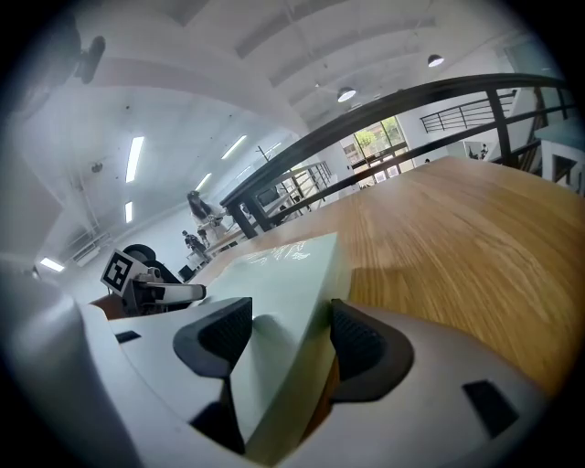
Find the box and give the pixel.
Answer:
(274, 273)

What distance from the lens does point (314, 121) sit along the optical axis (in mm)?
5699

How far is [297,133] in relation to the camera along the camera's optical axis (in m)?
3.974

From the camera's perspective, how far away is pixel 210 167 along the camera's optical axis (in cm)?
526.7

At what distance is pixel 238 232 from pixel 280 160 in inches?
37.45

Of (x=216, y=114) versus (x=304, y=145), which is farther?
(x=216, y=114)

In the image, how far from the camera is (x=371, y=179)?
22.662 ft

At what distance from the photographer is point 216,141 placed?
4.218 meters

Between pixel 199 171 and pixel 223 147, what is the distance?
1.655 m

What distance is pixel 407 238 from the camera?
0.170m

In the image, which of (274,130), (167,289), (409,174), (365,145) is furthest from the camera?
(365,145)

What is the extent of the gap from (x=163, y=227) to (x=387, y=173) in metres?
11.296

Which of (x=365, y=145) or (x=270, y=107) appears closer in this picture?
(x=270, y=107)

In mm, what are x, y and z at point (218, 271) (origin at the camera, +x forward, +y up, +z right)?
(518, -162, -296)

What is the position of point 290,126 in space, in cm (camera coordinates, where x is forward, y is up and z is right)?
(326.3, 291.1, -2.6)

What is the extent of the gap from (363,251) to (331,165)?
7983 millimetres

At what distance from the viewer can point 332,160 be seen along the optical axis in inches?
268.49

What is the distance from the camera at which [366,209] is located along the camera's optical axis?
0.309 m
